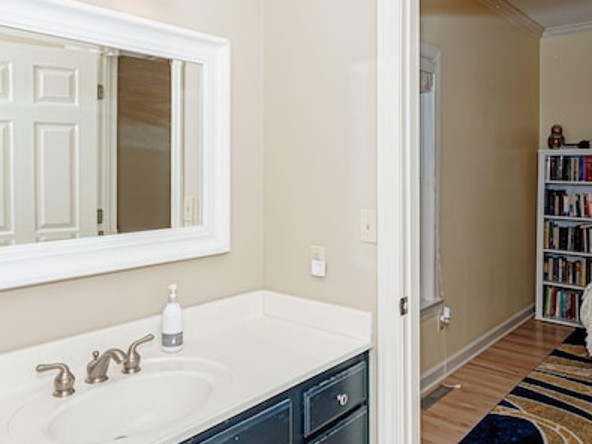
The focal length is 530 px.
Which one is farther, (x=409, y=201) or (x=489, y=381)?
(x=489, y=381)

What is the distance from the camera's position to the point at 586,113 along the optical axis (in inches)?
202

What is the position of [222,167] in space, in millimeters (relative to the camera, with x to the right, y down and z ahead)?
(-276, -204, 1943)

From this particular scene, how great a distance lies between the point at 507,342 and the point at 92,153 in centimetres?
385

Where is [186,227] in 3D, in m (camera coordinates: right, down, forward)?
(-0.39, 0.02, 1.85)

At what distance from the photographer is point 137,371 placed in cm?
154

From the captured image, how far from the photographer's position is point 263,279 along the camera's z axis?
7.11 ft

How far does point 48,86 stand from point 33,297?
59 cm

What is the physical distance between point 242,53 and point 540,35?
4.27m

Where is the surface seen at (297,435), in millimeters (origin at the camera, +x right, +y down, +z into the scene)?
(0, 605, 1540)

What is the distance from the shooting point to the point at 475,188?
13.2ft

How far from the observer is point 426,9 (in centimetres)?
317

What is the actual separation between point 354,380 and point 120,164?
1.03 metres

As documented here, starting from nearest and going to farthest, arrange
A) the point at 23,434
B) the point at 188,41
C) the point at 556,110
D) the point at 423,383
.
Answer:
1. the point at 23,434
2. the point at 188,41
3. the point at 423,383
4. the point at 556,110

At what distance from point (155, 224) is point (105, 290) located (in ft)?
0.89

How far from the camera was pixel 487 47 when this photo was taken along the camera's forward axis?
4142 millimetres

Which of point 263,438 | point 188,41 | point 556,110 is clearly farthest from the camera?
point 556,110

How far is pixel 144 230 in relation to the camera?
1.72 meters

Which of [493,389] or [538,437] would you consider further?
[493,389]

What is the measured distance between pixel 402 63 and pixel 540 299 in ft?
13.5

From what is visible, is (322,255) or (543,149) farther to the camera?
(543,149)

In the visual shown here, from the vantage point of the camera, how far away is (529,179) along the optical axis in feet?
16.9

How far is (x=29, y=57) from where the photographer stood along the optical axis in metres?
1.37
